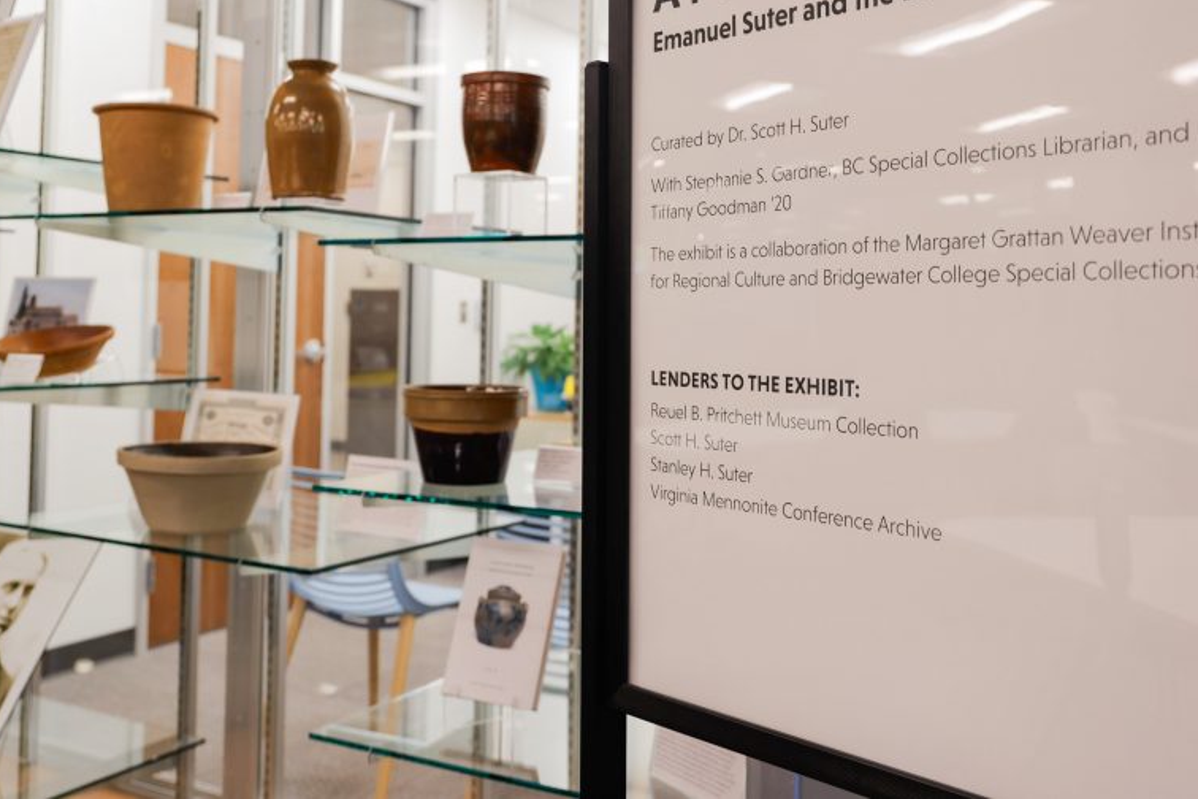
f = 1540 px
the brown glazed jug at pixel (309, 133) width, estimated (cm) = 12.2
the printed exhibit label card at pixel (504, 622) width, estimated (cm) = 12.0
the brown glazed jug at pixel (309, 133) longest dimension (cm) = 19.0
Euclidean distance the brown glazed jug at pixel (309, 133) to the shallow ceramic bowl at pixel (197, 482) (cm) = 50.8
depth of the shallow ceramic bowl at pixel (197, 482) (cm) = 213.8
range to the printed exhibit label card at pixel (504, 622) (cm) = 192.3
